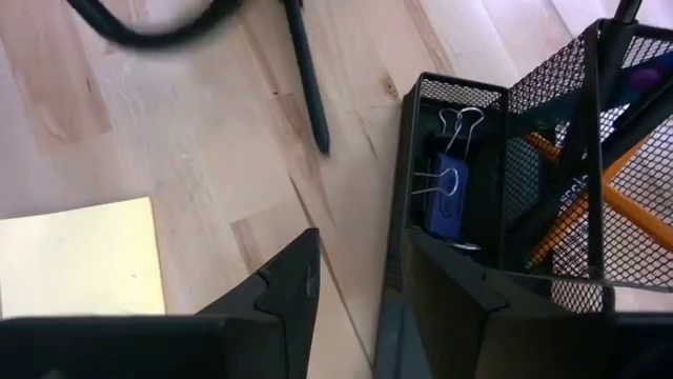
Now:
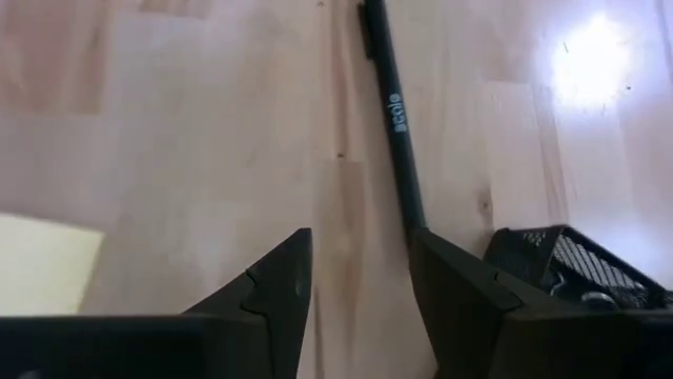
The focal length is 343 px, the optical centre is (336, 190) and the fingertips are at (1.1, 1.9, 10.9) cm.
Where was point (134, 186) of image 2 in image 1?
[154, 163]
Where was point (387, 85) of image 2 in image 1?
[294, 22]
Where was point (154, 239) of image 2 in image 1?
[180, 189]
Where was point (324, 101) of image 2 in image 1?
[250, 61]
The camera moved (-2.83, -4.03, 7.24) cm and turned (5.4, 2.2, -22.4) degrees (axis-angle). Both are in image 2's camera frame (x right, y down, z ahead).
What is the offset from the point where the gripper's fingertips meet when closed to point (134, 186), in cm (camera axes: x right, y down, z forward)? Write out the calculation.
In image 1: (154, 163)
Lens distortion: small
Without the rotation = (154, 163) rotated by (-5.4, -2.2, 22.4) degrees = (158, 124)
Shift in y = 124 − 186 = -62 px
Pixels from centre = 124 − 190 = -66 px
Depth = (focal length × move down − pixels from centre × move ahead) ÷ shift = (343 × (-4.03) − (-66) × 7.24) ÷ (-62) = (-1382.29 − (-477.84)) ÷ (-62) = -904.45 ÷ (-62) = 14.6 cm
Right of the camera ≈ -8.8 cm
Down from the camera ≈ -0.1 cm
Offset = (right, down, depth) − fingertips = (-8.8, -0.1, 14.6) − (1.1, 1.9, 10.9) = (-9.9, -2.0, 3.7) cm
Is that point where the fingertips would close? no
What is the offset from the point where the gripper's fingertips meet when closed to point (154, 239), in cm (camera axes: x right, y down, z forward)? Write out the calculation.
In image 1: (180, 189)
Lens distortion: small
Without the rotation = (180, 189) rotated by (-5.4, -2.2, 22.4) degrees = (171, 158)
Shift in y = 158 − 239 = -81 px
Pixels from centre = 158 − 190 = -32 px
Depth = (focal length × move down − pixels from centre × move ahead) ÷ shift = (343 × (-4.03) − (-32) × 7.24) ÷ (-81) = (-1382.29 − (-231.68)) ÷ (-81) = -1150.61 ÷ (-81) = 14.2 cm
Right of the camera = (x − centre x) × depth ÷ focal length = (154 − 336) × 14.2 ÷ 343 = -7.5 cm
Down from the camera = (y − centre y) × depth ÷ focal length = (239 − 190) × 14.2 ÷ 343 = 2.0 cm
Offset = (right, down, depth) − fingertips = (-7.5, 2.0, 14.2) − (1.1, 1.9, 10.9) = (-8.6, 0.1, 3.3) cm
Is that point where the fingertips would close? no
